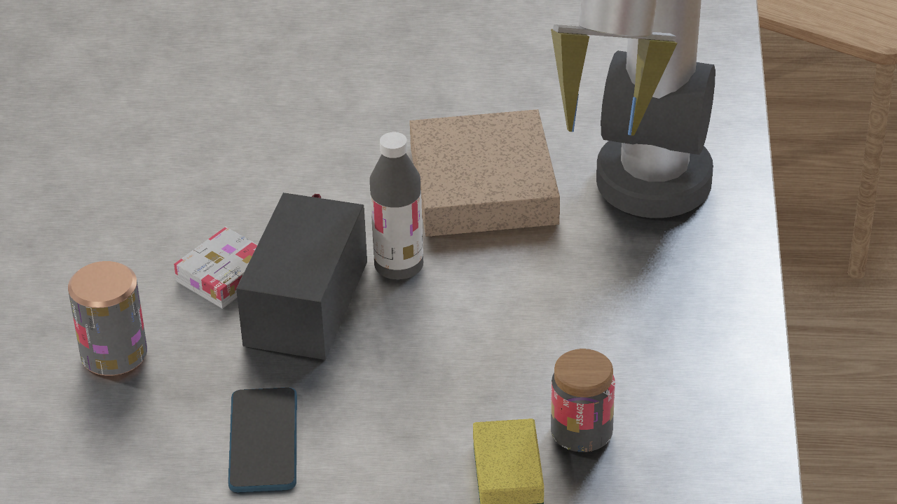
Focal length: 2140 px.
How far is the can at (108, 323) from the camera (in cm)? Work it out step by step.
Physical size ≈ 12.6 cm
Opposite edges: (98, 261), (118, 374)
Size in the image = √((118 − 98)² + (374 − 261)²) = 115 px
Distance = focal length × physical size / size in the image = 2140 × 12.6 / 115 = 234.5 cm
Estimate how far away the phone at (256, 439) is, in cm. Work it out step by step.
Physical size ≈ 7.0 cm
Opposite edges: (230, 439), (296, 440)
Size in the image = √((296 − 230)² + (440 − 439)²) = 66 px
Distance = focal length × physical size / size in the image = 2140 × 7.0 / 66 = 227.0 cm
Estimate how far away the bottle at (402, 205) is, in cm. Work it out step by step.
Physical size ≈ 5.7 cm
Opposite edges: (370, 207), (421, 204)
Size in the image = √((421 − 370)² + (207 − 204)²) = 51 px
Distance = focal length × physical size / size in the image = 2140 × 5.7 / 51 = 239.2 cm
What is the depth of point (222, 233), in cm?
248.5
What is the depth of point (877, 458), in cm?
320.0
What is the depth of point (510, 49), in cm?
279.8
